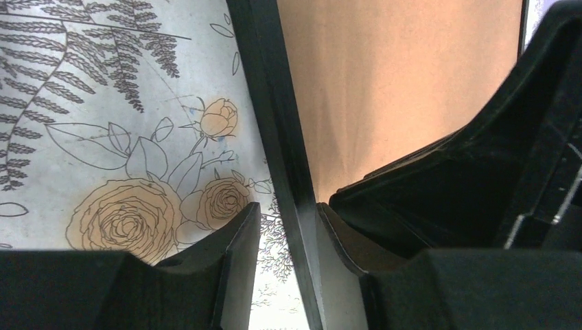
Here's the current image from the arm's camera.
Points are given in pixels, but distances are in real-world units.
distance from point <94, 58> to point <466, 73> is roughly 12 inches
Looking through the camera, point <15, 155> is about 3 inches away.
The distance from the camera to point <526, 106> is 3 inches.
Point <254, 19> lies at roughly 5 inches from the camera.
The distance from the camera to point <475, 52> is 12 inches.
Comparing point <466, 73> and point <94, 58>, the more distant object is point <466, 73>.
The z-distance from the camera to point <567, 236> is 3 inches.
